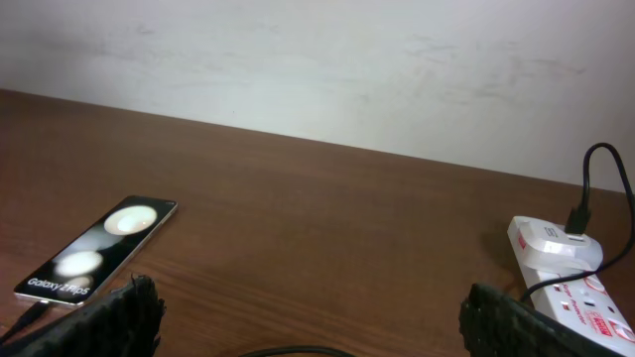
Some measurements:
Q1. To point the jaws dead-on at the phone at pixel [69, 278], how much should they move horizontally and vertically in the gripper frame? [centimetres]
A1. 23.4 cm left and 14.2 cm down

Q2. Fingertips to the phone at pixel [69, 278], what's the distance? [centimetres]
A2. roughly 31.8 cm

